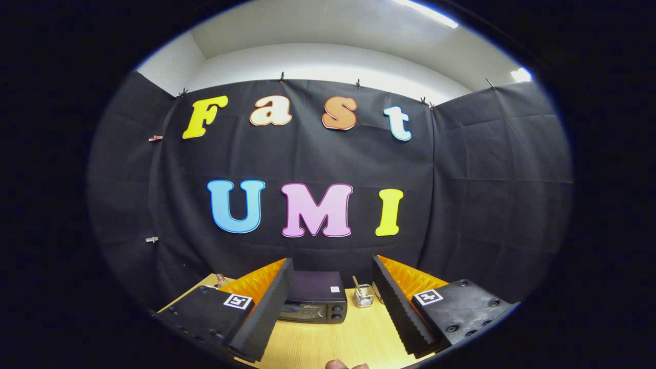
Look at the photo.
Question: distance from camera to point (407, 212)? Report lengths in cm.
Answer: approx. 91.4 centimetres

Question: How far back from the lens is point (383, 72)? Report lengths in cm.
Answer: approx. 105.1 centimetres

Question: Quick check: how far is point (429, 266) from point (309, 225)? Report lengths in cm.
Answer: approx. 84.2 centimetres

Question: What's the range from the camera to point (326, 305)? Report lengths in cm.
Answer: approx. 39.8 centimetres

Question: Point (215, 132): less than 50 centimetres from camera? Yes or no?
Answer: no

